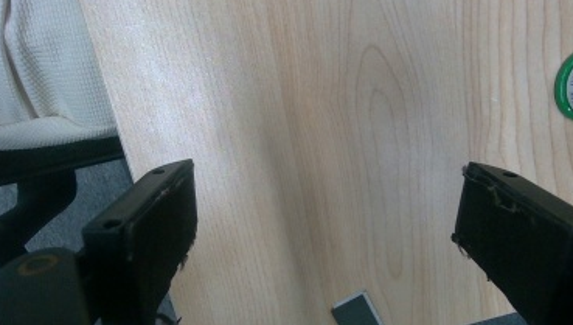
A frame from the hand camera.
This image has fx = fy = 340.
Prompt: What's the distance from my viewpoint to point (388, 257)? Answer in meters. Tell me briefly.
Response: Point (388, 257) sits about 0.185 metres away.

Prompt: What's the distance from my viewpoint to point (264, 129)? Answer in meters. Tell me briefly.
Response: Point (264, 129) sits about 0.166 metres away.

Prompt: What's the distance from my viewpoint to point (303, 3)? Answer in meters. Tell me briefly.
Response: Point (303, 3) sits about 0.156 metres away.

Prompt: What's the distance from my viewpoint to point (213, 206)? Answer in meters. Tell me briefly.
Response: Point (213, 206) sits about 0.171 metres away.

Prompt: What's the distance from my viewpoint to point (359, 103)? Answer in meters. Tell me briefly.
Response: Point (359, 103) sits about 0.167 metres away.

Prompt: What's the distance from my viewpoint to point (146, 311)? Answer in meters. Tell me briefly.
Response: Point (146, 311) sits about 0.070 metres away.

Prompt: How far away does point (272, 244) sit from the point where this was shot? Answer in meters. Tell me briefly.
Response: I'd estimate 0.178 metres.

